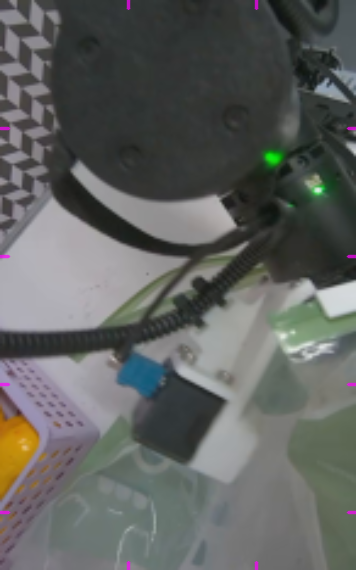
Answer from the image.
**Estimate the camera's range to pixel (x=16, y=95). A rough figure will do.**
Around 21 inches

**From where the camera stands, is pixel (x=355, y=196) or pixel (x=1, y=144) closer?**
Pixel (x=355, y=196)

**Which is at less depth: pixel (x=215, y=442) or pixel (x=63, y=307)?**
Pixel (x=215, y=442)

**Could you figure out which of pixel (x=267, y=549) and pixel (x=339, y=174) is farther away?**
Pixel (x=267, y=549)

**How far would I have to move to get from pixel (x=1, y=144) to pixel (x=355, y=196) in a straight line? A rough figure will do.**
Around 21 inches

